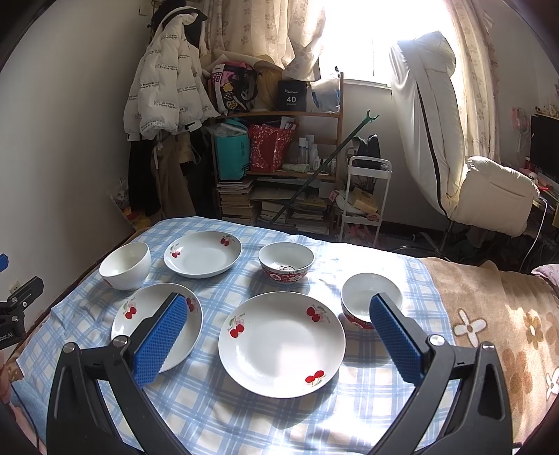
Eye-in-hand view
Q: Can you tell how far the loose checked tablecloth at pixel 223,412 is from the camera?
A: 8.0 inches.
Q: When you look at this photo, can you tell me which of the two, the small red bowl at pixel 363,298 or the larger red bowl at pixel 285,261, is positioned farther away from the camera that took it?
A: The larger red bowl.
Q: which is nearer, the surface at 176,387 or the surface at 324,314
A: The surface at 176,387.
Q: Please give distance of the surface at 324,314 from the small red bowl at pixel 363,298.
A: 3.5 inches.
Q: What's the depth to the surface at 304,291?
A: 15.8 inches.
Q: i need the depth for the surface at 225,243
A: 21.2 inches.
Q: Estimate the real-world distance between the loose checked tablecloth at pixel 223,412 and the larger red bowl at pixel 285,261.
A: 13.1 inches.
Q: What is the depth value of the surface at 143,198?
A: 41.0 inches.
